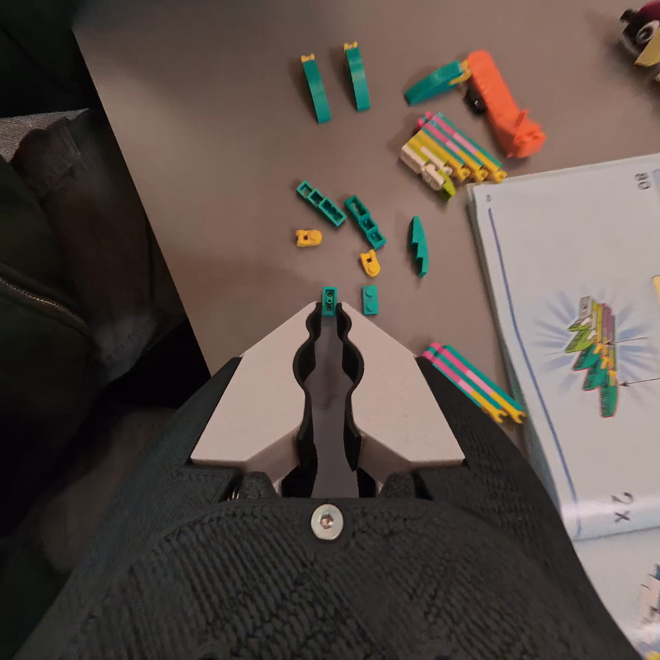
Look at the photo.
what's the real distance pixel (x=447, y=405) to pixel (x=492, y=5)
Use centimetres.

25.8 cm.

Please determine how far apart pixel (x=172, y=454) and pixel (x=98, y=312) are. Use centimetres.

24.6 cm.

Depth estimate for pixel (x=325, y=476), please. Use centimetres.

14.6 cm.

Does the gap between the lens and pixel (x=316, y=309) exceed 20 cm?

No.

